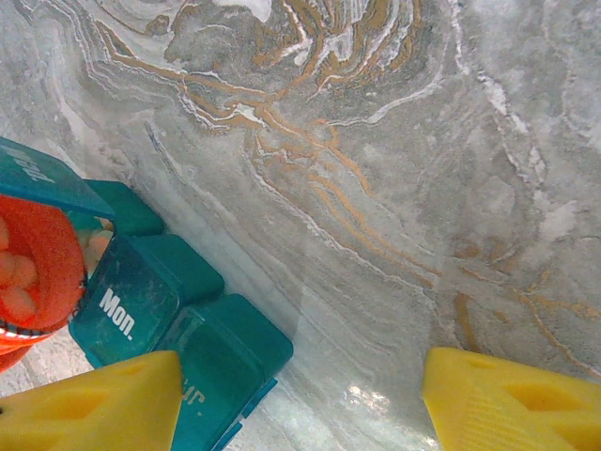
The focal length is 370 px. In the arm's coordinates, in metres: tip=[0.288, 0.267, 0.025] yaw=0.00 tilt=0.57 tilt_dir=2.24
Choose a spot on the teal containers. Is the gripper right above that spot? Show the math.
Teal containers: at (177, 307)
Where the gripper would land: (321, 349)
Gap right in the image ≈ -0.032 m
Gap up in the image ≈ 0.015 m
Image right, in the arm's axes = (cos(yaw), sin(yaw)) = (cos(0.00), sin(0.00)) = (1.000, 0.000)
Image up, in the arm's axes = (-sin(yaw), cos(yaw)) = (0.000, 1.000)
Move = gap right × image right + gap up × image up = -0.032 × (1.000, 0.000) + 0.015 × (0.000, 1.000) = (-0.032, 0.015) m
New position = tip + move = (0.288, 0.267) + (-0.032, 0.015) = (0.256, 0.282) m
Distance to move = √((-0.032)² + 0.015²) = 0.035 m
Lined up (within 0.02 m)? 0.035 ≥ 0.02, so no
